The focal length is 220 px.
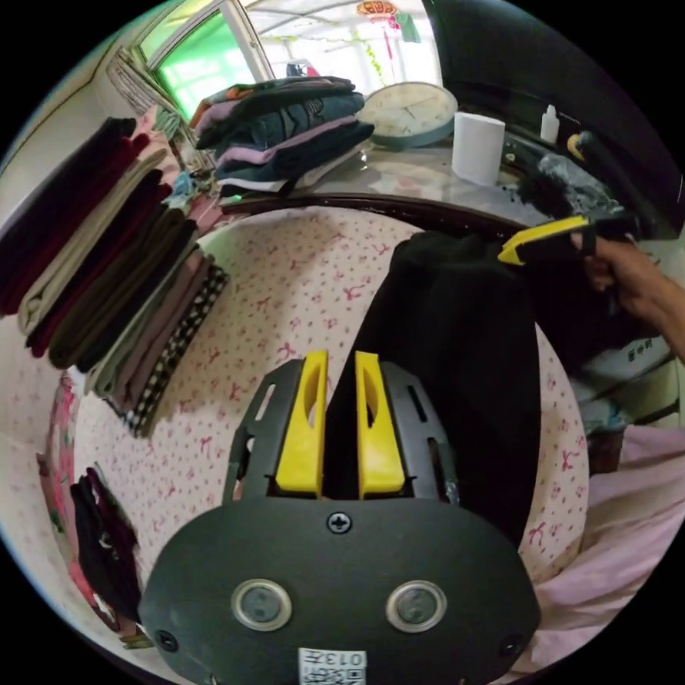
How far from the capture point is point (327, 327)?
30.3 centimetres

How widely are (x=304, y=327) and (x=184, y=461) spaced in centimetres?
29.2

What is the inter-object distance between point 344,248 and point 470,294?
0.800 ft

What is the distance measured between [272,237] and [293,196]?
0.448 ft

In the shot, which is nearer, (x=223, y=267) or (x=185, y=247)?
(x=185, y=247)

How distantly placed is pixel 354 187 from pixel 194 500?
2.169 feet

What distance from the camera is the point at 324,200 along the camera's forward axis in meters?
0.449

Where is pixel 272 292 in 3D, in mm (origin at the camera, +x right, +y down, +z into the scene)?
(-122, -89, 364)

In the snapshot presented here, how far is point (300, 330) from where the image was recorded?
0.312 metres

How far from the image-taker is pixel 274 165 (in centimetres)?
36.6

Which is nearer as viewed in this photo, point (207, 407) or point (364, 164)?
point (207, 407)

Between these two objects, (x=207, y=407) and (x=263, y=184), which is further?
(x=263, y=184)

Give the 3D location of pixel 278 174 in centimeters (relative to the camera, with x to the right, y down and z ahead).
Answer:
(-14.0, -37.5, 38.8)

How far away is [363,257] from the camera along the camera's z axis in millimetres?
350

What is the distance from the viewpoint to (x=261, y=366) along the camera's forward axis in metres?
0.300

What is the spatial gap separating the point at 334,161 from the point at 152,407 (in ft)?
2.381

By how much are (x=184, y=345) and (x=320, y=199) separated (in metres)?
0.436

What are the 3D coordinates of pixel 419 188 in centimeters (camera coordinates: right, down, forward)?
(15.7, -31.9, 36.9)

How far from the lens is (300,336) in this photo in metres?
0.307

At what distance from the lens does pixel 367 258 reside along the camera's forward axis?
34.7 centimetres

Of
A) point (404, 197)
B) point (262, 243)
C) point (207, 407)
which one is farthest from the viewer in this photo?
point (262, 243)

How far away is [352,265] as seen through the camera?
34.7 cm

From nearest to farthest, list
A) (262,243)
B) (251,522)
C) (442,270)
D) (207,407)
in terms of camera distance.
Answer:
(251,522), (442,270), (207,407), (262,243)
